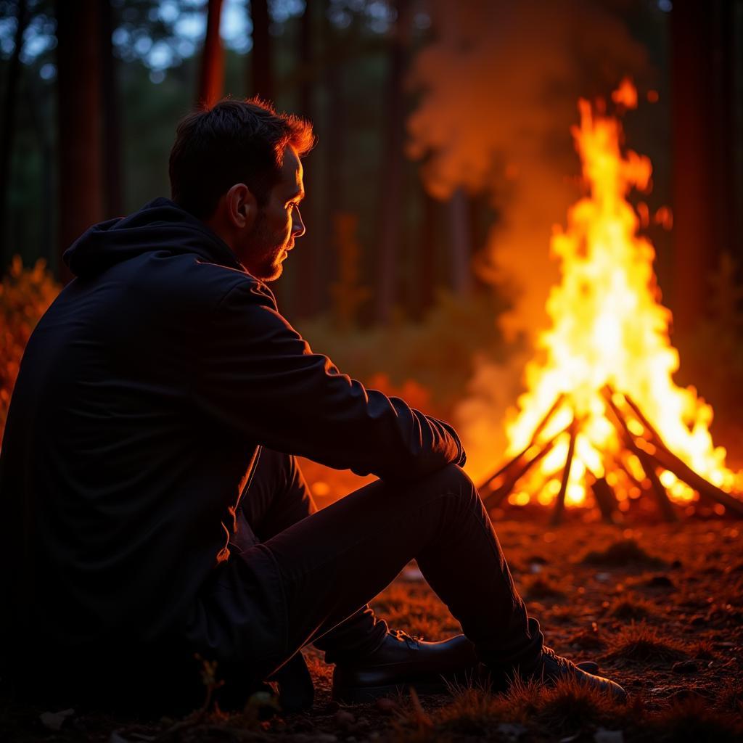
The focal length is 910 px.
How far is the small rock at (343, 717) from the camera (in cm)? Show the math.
Edge pixels: (334, 718), (354, 718)
Actual span ≈ 5.6 cm
Span in pixels = 354 - 334 = 20 px
Distance = focal length × actual span / span in pixels = 910 × 5.6 / 20 = 254.8 cm
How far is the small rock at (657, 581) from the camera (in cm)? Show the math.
Edge pixels: (645, 584), (673, 584)
Actual span ≈ 13.7 cm
Span in pixels = 673 - 645 = 28 px
Distance = focal length × actual span / span in pixels = 910 × 13.7 / 28 = 445.2 cm
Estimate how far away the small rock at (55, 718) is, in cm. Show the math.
Edge pixels: (39, 717), (74, 714)
Actual span ≈ 8.9 cm
Span in pixels = √((74 - 39)² + (717 - 714)²) = 35 px
Distance = focal length × actual span / span in pixels = 910 × 8.9 / 35 = 231.4 cm
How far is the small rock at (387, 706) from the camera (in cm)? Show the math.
Edge pixels: (377, 709), (399, 709)
Actual span ≈ 6.5 cm
Span in pixels = 399 - 377 = 22 px
Distance = focal length × actual span / span in pixels = 910 × 6.5 / 22 = 268.9 cm
